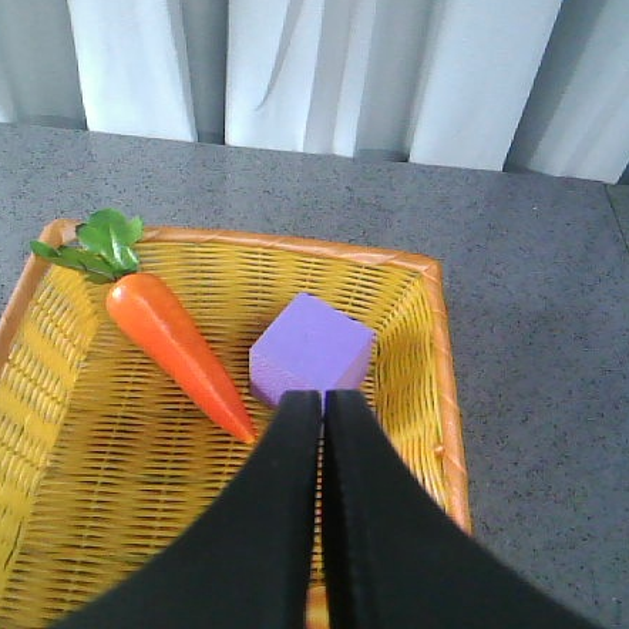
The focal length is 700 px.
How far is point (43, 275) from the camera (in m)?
0.468
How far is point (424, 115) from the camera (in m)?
0.653
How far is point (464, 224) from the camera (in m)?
0.647
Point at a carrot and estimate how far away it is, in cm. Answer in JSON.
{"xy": [150, 315], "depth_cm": 46.4}
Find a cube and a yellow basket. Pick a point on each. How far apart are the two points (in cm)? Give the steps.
Cube: at (315, 347), depth ≈ 45.5 cm
Yellow basket: at (80, 461), depth ≈ 45.0 cm
Gap in the image plane ≈ 16.6 cm
Depth gap = 45.5 − 45.0 = 0.5 cm
Distance = √(gap in the image plane² + depth gap²) = √(16.6² + 0.5²) = 16.6 cm
